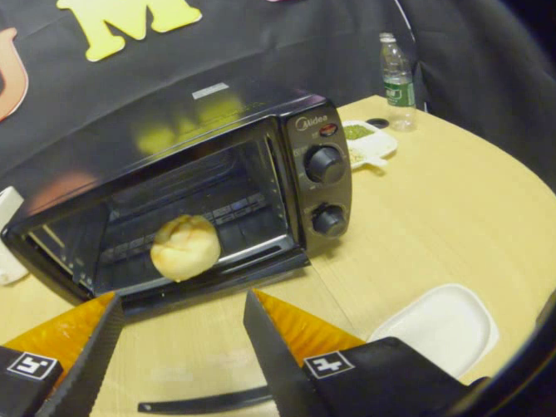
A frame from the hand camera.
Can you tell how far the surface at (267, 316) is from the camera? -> From where the picture was taken, the surface at (267, 316) is about 0.119 m away.
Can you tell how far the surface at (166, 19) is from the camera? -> From where the picture was taken, the surface at (166, 19) is about 0.497 m away.
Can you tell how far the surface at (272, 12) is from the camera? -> From where the picture was taken, the surface at (272, 12) is about 0.589 m away.
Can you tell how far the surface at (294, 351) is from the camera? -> From where the picture was taken, the surface at (294, 351) is about 0.092 m away.
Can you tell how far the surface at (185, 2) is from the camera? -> From where the picture was taken, the surface at (185, 2) is about 0.490 m away.
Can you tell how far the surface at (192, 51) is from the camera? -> From where the picture was taken, the surface at (192, 51) is about 0.569 m away.
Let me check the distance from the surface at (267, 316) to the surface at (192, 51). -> Going straight from the surface at (267, 316) to the surface at (192, 51) covers 0.724 m.
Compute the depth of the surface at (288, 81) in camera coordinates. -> The depth of the surface at (288, 81) is 0.706 m.
